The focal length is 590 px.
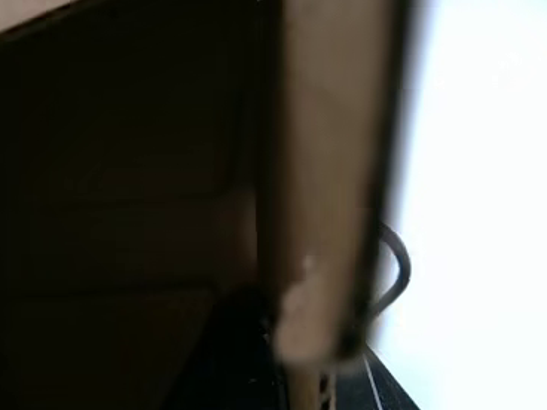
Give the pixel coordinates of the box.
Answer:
(34, 272)

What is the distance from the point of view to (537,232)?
882mm

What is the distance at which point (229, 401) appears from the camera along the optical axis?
66 mm

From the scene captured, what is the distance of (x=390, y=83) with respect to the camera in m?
0.058

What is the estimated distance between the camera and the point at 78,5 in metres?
0.053

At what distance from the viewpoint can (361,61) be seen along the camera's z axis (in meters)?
0.060

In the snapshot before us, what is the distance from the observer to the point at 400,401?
69 mm
